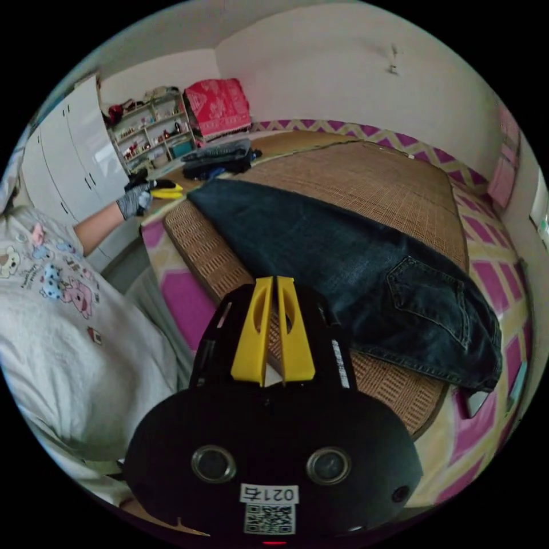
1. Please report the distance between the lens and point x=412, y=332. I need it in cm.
21.0
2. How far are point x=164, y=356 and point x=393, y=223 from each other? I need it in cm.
81.6
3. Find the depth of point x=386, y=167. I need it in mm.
752
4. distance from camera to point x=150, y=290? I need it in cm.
63.2
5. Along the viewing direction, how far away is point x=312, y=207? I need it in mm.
451
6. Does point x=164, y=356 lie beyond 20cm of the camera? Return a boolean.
true
